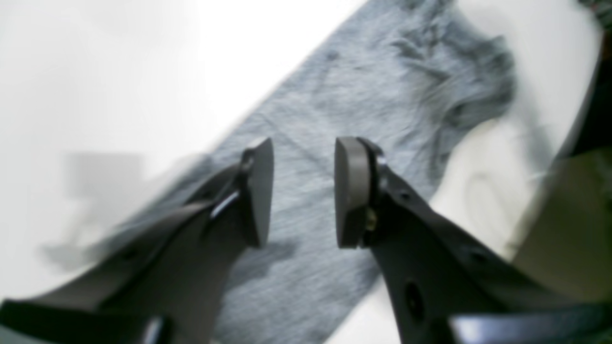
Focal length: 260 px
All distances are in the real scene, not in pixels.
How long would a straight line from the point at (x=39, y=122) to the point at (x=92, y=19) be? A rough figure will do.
3 inches
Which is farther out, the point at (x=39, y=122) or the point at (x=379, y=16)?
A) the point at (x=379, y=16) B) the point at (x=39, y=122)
A
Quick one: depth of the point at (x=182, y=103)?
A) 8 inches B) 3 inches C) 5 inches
A
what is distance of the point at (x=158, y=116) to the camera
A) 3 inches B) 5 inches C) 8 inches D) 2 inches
C
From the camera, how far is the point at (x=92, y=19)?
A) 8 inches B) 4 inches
A
